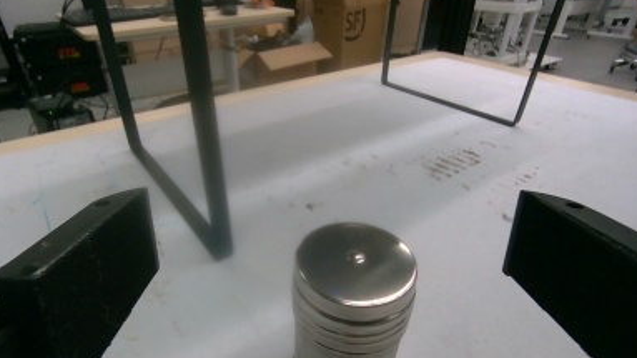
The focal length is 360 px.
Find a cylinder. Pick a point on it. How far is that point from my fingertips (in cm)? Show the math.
Where the fingertips would meet: pixel (324, 213), depth: about 11.4 cm
Cylinder: pixel (355, 275), depth: about 11.3 cm
Forward = object depth - fingertip depth = 11.3 - 11.4 = -0.1 cm
Right of the fingertips: about 1.0 cm
Down from the fingertips: about 1.9 cm
Total distance = sqrt(forward^2 + right^2 + down^2) = sqrt((-0.1)^2 + 1.0^2 + 1.9^2) = 2.1 cm
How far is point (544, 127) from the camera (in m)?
0.40
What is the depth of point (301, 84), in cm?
53.0
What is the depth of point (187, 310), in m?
0.20
